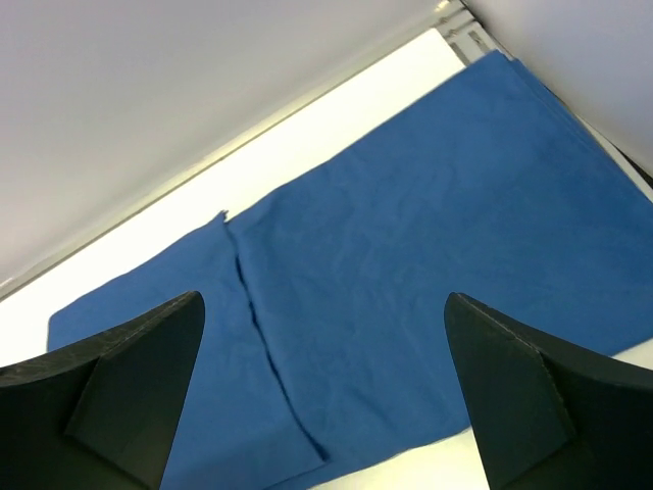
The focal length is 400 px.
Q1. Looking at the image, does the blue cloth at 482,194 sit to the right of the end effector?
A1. yes

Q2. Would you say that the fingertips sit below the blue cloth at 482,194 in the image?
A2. Yes.

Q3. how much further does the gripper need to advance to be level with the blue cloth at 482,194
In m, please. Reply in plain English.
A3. Ignoring sideways offset, the blue cloth at 482,194 is ahead of the fingertips along the gripper's pointing direction by 0.261 m.

